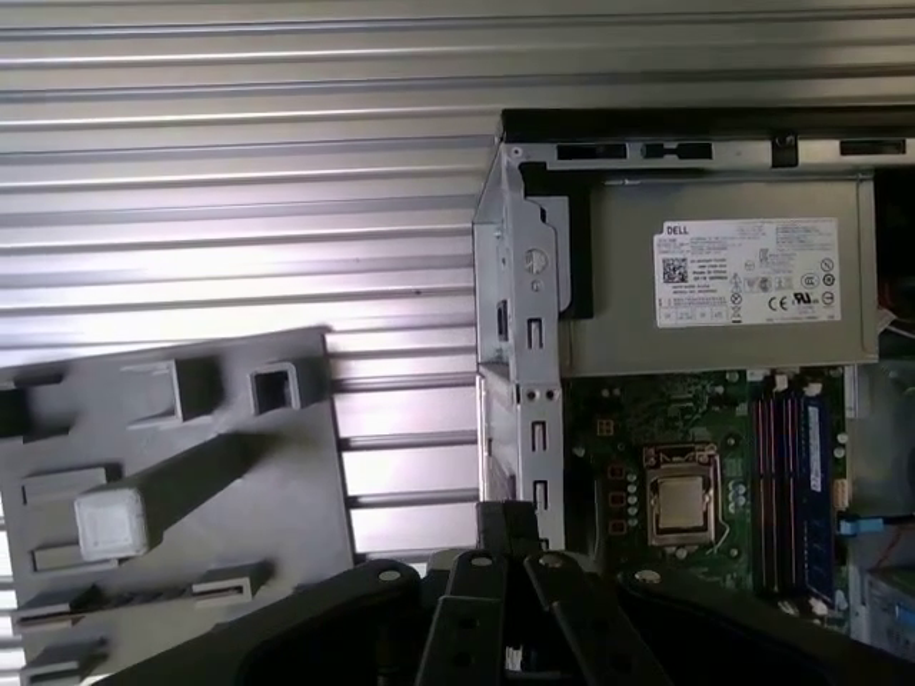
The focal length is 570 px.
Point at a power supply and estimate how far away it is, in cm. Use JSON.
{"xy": [715, 287], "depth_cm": 22.7}
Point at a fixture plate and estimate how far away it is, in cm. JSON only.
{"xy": [300, 488], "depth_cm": 37.2}
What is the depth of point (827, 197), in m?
0.229
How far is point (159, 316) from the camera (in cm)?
37.1
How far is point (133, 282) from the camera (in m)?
0.370
